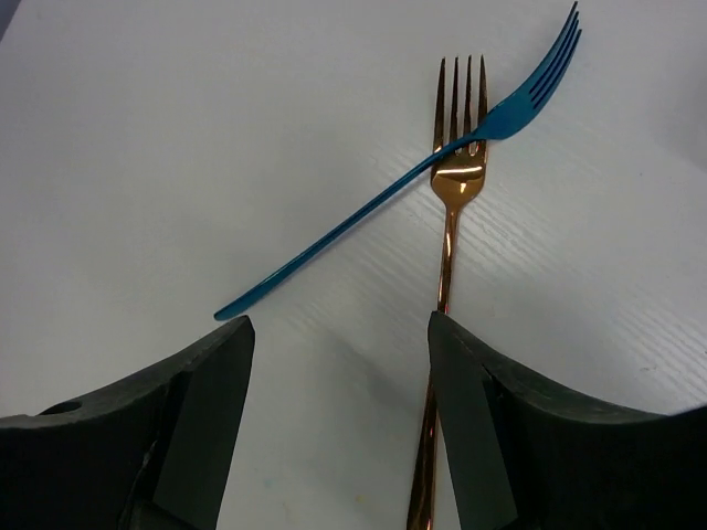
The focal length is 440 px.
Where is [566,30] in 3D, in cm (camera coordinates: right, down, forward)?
(8.3, -9.4, 17.0)

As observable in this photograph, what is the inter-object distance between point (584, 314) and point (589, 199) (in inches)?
1.82

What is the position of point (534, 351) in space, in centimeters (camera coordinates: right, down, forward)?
(7.3, 3.4, 17.8)

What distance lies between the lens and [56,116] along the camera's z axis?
27.6cm

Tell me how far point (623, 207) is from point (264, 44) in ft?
0.618

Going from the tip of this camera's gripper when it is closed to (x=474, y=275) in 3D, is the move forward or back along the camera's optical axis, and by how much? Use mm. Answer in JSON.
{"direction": "forward", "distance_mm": 39}

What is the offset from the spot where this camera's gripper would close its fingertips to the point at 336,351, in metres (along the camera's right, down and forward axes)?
(-0.004, 0.020, 0.058)

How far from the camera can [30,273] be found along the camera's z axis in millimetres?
280

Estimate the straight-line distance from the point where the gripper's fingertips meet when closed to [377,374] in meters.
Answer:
0.061

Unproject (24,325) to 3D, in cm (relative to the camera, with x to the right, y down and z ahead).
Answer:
(-21.5, 3.7, 28.0)

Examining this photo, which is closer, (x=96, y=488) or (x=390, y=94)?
(x=96, y=488)

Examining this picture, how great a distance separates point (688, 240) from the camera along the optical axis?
16.3cm

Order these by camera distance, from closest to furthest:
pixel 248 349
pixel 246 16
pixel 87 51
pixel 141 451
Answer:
1. pixel 141 451
2. pixel 248 349
3. pixel 246 16
4. pixel 87 51

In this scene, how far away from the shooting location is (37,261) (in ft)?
0.914

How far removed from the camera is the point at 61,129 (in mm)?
275

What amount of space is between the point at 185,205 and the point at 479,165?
6.19 inches

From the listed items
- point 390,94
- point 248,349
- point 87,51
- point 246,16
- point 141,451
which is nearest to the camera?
point 141,451

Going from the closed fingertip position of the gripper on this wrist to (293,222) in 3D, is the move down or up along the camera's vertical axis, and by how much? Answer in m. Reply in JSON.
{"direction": "up", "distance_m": 0.042}

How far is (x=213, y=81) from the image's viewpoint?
9.35 inches

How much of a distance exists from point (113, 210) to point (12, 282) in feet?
0.319

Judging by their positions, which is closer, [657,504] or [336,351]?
[657,504]

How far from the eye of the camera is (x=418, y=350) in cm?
19.4

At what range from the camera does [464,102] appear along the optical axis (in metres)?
0.190

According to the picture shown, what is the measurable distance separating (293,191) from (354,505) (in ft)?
0.498

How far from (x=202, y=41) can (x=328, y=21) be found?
0.250 feet

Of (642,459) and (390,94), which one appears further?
(390,94)

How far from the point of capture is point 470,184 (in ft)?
0.616
